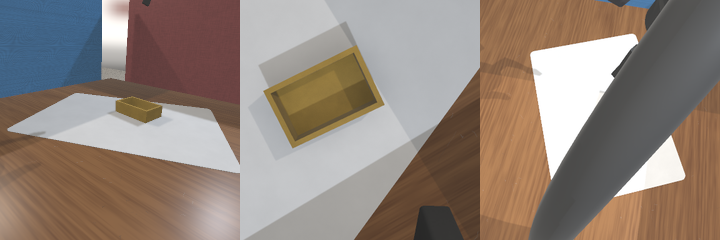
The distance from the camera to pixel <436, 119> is 410 millimeters.
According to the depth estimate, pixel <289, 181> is 411 millimeters from the camera.
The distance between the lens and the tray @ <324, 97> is 392 millimeters.
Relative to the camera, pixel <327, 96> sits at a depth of 392 millimeters.
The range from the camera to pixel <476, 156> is 423 millimeters.
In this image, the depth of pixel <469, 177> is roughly 427 millimeters.
